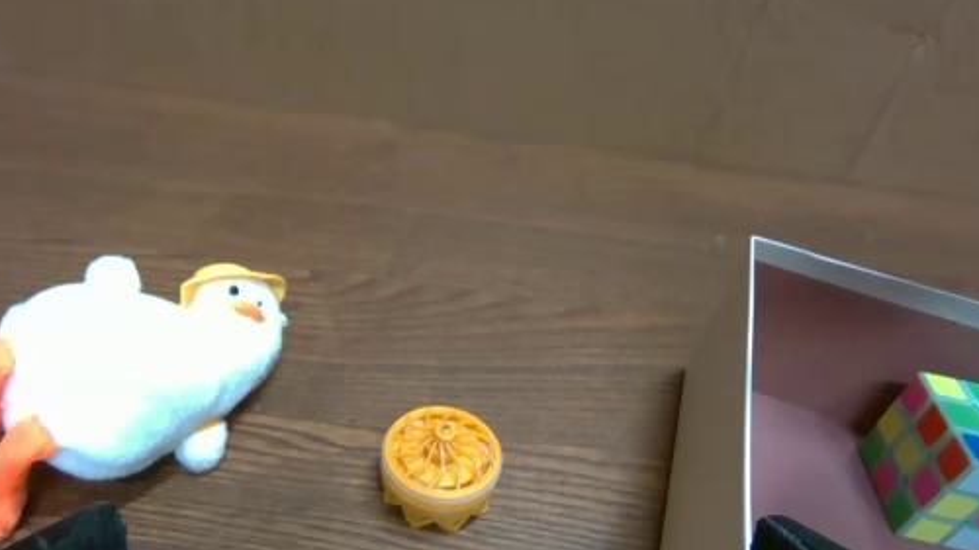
the small yellow round toy measured width (centimeters)	4.9
